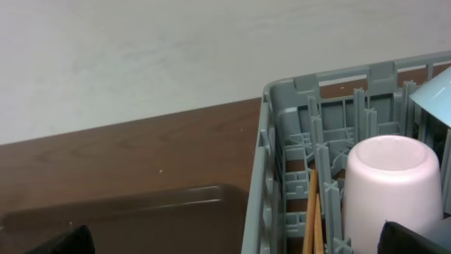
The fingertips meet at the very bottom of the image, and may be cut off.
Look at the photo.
[request] How big is the gap between the gripper tips and the chopstick at (309, 231)?
[reply] 19.5 cm, roughly.
[request] Along the gripper's pointing direction, how far is the fingertip plane from the pink cup?
[reply] That'd be 8.9 cm.
